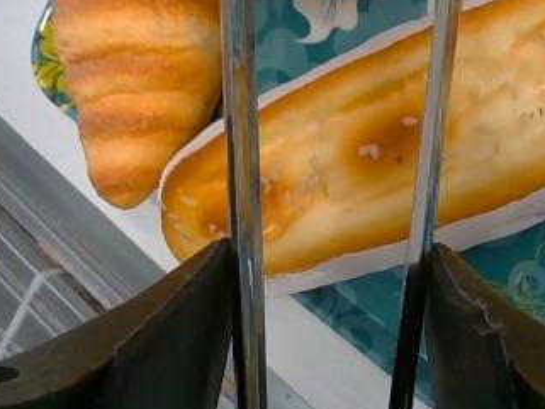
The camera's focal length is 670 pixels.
What depth would a depth sensor at the camera report for the point at 43,175? Measure in inches. Answer in JSON.
=> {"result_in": 13.8}
Is the point at 240,133 more distant from the camera than 10 in? Answer in JSON.
=> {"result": false}
When you look at this picture and think about how far things are from the camera, which would you say is nearer, the point at 63,26 or the point at 330,77? Answer in JSON.
=> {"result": "point at 330,77"}
